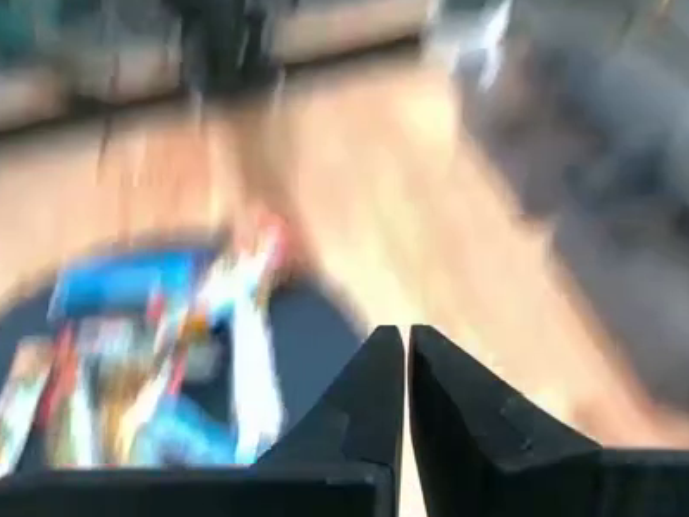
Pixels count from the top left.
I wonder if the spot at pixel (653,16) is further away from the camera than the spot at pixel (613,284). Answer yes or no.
Yes.
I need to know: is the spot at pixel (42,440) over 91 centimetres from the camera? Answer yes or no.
No.
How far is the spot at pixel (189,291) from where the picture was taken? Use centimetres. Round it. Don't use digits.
Forty-seven centimetres.
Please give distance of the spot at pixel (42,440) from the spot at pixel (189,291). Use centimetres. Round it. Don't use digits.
Fifteen centimetres.
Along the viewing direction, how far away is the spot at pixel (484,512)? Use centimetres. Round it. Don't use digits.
Six centimetres.
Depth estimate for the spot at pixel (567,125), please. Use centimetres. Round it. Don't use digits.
Fifty-nine centimetres.
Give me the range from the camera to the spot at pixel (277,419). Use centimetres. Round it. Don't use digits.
Forty centimetres.
